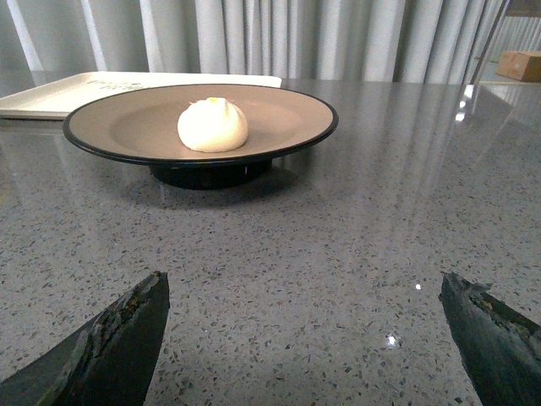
Tell me the move, in the camera's own directions (left/right, up/down, forward/back), that brings the off-white tray at [51, 101] to where the cream-white bun at [213, 126] is. Answer in inches. Count left and up and forward as positive. Format: JSON
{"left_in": -11.0, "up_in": -3.7, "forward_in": -9.3}

So in this shot, is the tan plate at [128, 127] right or left of the cream-white bun? Format: JSON
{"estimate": "left"}

For the tan plate at [128, 127] to reach the off-white tray at [51, 101], which depth direction relative to the camera is needed: farther or closer? Format: JSON
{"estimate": "farther"}

Is the cream-white bun skinnier than 3 in? Format: JSON
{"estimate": true}

